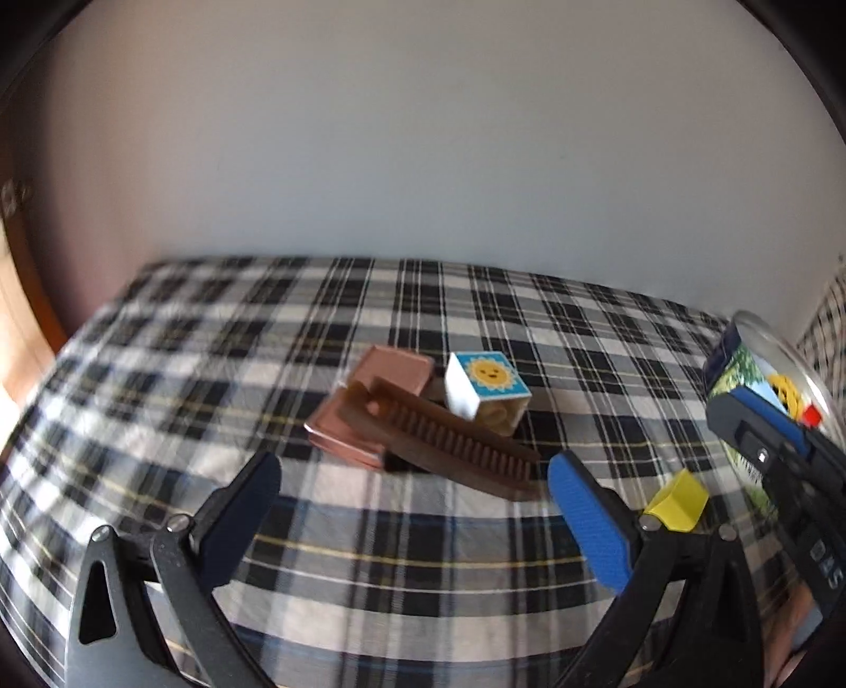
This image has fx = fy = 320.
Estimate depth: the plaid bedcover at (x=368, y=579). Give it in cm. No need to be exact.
Around 11 cm.
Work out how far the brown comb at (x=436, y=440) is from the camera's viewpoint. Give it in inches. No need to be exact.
5 in, roughly.
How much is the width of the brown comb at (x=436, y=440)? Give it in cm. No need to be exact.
Best guess: 3 cm.
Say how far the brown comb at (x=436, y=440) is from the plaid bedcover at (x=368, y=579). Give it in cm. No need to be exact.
7 cm or so.
